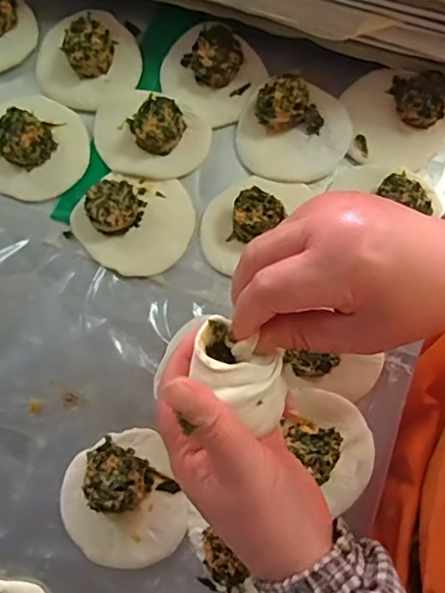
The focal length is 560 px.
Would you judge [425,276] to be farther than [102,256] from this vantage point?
No

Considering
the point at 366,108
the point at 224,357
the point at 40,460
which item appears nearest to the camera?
the point at 224,357

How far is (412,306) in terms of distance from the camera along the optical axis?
244 mm

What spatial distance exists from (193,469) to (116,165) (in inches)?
11.08

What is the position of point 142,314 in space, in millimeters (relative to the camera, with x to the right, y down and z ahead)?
(-63, 14, 440)

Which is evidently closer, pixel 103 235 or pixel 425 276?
pixel 425 276

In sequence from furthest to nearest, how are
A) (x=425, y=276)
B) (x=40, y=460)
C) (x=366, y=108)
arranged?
(x=366, y=108) > (x=40, y=460) > (x=425, y=276)

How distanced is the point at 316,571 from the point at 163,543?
177 mm

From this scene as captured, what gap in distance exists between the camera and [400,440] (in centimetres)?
45.5

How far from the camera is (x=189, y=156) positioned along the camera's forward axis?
1.520 feet

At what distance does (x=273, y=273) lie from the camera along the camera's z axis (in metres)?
0.24

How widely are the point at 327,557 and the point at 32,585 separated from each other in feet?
0.82

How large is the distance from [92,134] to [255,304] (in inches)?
11.57

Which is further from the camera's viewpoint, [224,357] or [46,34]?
[46,34]

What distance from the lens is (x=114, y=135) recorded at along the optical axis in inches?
18.47

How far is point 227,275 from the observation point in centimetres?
44.2

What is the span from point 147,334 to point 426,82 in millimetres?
299

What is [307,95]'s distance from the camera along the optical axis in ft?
1.48

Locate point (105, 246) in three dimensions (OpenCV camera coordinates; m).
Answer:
(-0.094, -0.039, 0.448)

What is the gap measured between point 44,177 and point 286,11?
0.23 metres

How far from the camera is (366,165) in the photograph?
1.481ft

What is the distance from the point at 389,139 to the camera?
0.46 meters

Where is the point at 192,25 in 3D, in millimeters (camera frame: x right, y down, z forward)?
(-26, -230, 479)
